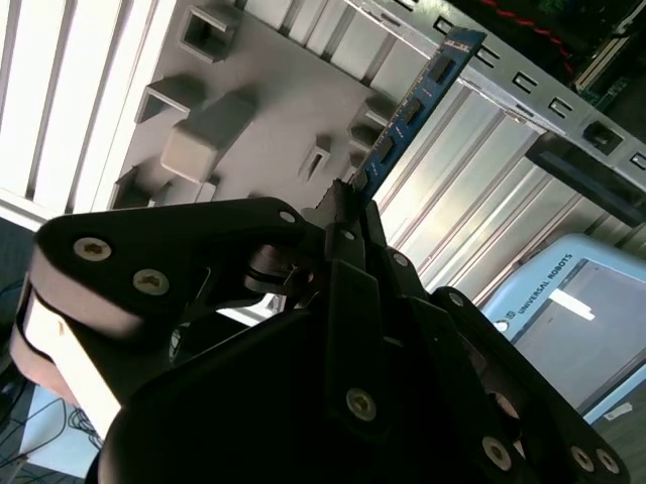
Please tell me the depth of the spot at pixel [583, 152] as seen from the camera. roughly 21.0 centimetres
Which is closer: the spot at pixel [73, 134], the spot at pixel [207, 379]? the spot at pixel [207, 379]
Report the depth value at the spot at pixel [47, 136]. roughly 37.5 centimetres
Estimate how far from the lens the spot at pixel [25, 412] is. roughly 177.8 centimetres
